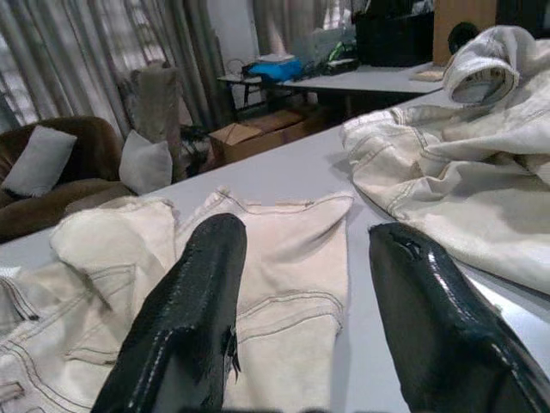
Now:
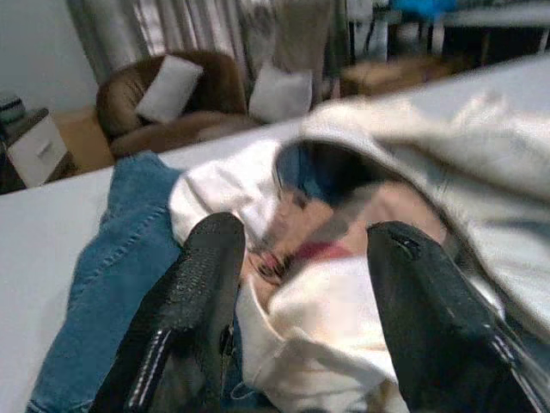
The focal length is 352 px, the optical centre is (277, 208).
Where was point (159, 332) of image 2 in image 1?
on the gripper
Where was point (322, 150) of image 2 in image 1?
out of view
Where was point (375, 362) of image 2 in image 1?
out of view
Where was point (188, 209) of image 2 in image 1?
out of view
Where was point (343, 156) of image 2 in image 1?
out of view
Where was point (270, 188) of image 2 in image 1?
out of view
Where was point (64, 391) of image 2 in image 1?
out of view
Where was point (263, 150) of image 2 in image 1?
out of view
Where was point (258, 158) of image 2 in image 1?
out of view
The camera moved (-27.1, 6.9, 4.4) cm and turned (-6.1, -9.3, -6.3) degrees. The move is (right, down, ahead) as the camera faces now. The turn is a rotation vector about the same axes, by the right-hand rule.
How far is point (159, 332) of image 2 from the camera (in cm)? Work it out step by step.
Match in image 1: it moves with the camera, so can't triangulate
Depth by eye ≈ 5.8 cm
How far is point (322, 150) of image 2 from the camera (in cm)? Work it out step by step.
Match in image 1: out of view, so can't triangulate
Depth by eye ≈ 25.7 cm
